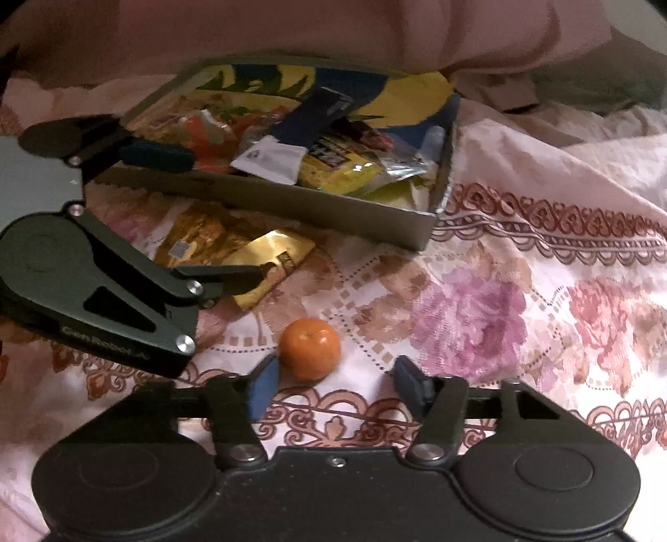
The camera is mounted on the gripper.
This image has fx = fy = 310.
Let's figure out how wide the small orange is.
3.1 centimeters

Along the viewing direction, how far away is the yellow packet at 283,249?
19.4 centimeters

